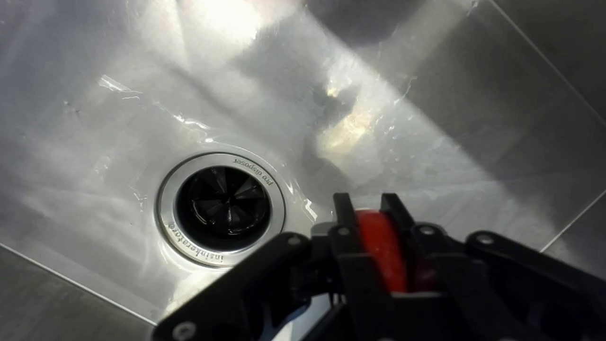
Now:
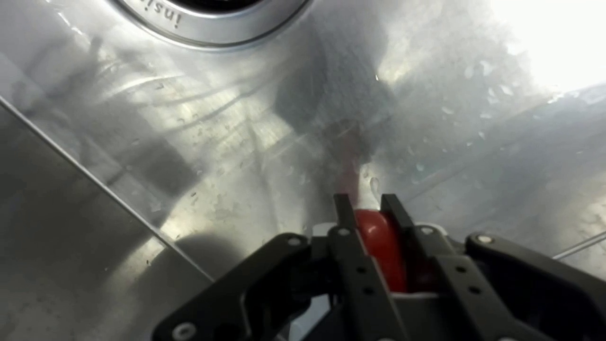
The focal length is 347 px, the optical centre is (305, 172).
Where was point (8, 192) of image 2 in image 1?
out of view
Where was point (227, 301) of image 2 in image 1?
on the gripper
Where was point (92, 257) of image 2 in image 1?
out of view
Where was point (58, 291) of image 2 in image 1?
out of view
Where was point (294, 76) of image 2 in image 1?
hidden
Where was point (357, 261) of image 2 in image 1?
on the gripper
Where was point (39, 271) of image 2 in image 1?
out of view
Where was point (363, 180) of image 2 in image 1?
hidden
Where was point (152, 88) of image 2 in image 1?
hidden
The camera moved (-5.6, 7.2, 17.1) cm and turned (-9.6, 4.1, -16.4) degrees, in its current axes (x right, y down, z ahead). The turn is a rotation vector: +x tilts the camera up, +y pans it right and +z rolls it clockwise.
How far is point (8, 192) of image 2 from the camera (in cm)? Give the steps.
Match in image 1: out of view, so can't triangulate
Depth ≈ 20.5 cm
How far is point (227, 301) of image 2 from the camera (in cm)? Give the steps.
Match in image 1: it moves with the camera, so can't triangulate
Depth ≈ 9.3 cm
